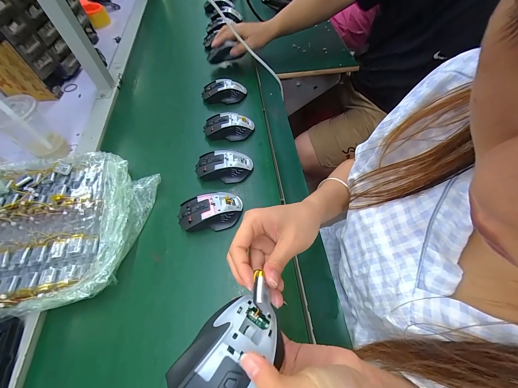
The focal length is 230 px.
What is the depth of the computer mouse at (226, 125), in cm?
54.3
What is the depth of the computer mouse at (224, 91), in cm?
60.9
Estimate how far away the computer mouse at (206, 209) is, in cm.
42.4
